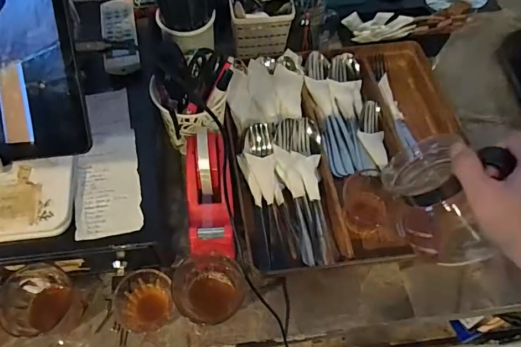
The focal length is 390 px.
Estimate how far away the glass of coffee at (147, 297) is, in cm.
45.6
